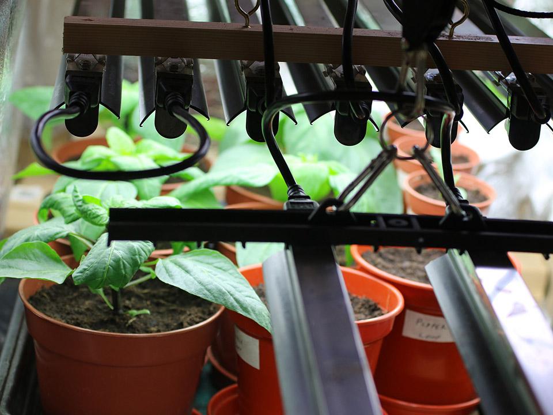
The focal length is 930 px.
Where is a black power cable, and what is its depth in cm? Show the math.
Pixel: (348, 98)
Edges: (261, 124), (453, 110)
Size in the image = sqrt((453 - 261)**2 + (124 - 110)**2) = 193 px
True size ~ 9.9 cm
Depth = focal length * true size / size in the image = 930 * 9.9 / 193 = 47.7 cm
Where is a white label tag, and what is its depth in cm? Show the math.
Pixel: (426, 327)
Edges: (404, 321), (453, 338)
Size in the image = sqrt((453 - 404)**2 + (338 - 321)**2) = 52 px
True size ~ 4.2 cm
Depth = focal length * true size / size in the image = 930 * 4.2 / 52 = 75.1 cm
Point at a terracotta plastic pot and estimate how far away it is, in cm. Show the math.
Pixel: (419, 347)
Edges: (367, 246), (442, 404)
Size in the image = sqrt((442 - 367)**2 + (404 - 246)**2) = 175 px
True size ~ 14.5 cm
Depth = focal length * true size / size in the image = 930 * 14.5 / 175 = 77.1 cm
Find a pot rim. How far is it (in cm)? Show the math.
Pixel: (107, 334)
Edges: (26, 308), (216, 318)
Size in the image = sqrt((216 - 26)**2 + (318 - 308)**2) = 190 px
True size ~ 13.2 cm
Depth = focal length * true size / size in the image = 930 * 13.2 / 190 = 64.6 cm
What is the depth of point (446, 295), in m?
0.496
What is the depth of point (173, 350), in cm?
65.1
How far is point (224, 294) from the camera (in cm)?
59.9
